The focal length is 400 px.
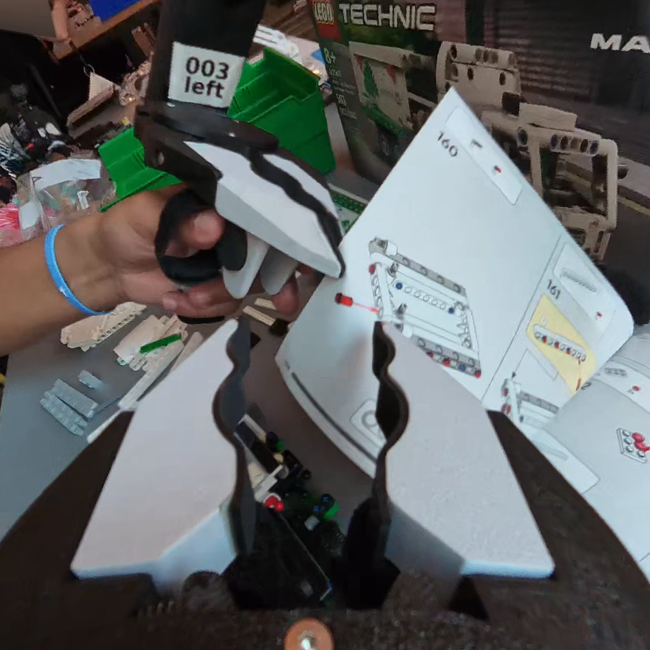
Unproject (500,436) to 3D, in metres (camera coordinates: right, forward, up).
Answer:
(0.037, 0.085, -0.024)

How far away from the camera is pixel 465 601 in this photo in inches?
2.32

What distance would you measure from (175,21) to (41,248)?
0.18 m

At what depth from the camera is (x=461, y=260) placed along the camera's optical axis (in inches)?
7.17

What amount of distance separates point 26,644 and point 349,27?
0.43 metres

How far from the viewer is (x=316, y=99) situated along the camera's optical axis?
471 millimetres

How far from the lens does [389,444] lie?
8.7 cm

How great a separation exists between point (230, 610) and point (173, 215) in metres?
0.18

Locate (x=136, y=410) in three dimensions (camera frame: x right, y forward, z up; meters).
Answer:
(-0.043, 0.090, -0.020)

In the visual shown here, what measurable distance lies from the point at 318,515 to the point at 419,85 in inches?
12.58

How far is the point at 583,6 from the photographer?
20.5 cm

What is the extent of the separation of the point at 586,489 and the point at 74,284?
350 mm

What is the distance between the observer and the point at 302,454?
0.955ft

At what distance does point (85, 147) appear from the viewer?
3.968 feet

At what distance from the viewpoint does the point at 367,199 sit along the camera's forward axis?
18.62 inches

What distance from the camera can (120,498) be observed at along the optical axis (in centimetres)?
6.9

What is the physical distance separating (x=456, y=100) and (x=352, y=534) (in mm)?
240

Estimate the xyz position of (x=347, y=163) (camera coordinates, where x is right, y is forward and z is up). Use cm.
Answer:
(2.8, 54.0, 20.1)
